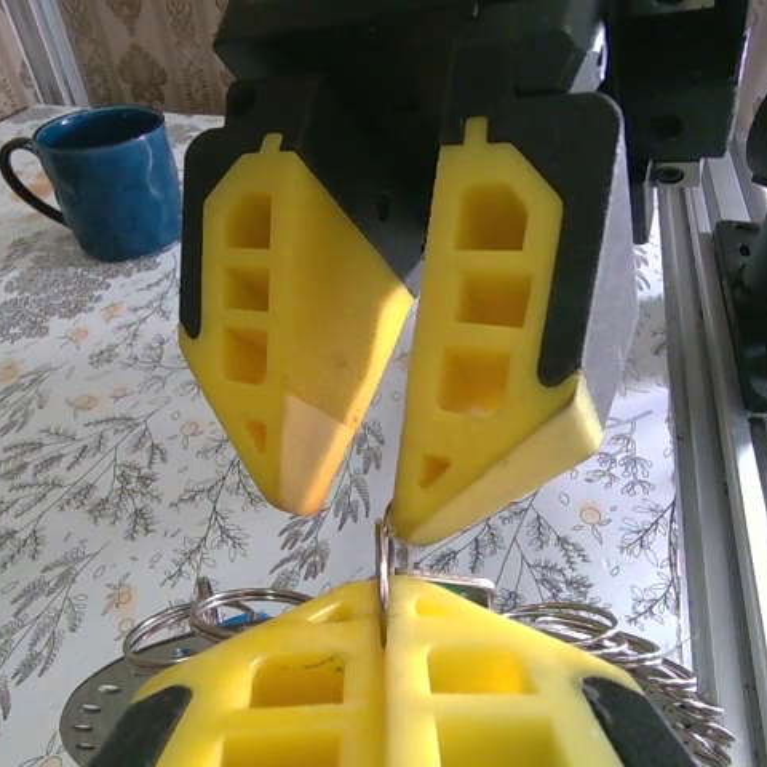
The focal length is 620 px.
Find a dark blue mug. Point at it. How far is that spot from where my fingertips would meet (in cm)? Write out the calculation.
Where the fingertips would meet: at (386, 612), depth ~ 9.4 cm
Dark blue mug: at (104, 155), depth ~ 39.9 cm
Forward = object depth - fingertip depth = 39.9 - 9.4 = 30.5 cm
Right of the fingertips ~ -17.6 cm
Down from the fingertips ~ -18.2 cm
Distance = sqrt(forward**2 + right**2 + down**2) = sqrt(30.5**2 + (-17.6)**2 + (-18.2)**2) = 39.6 cm
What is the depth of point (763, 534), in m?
0.265
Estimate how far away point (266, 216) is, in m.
0.114
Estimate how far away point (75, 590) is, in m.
0.257
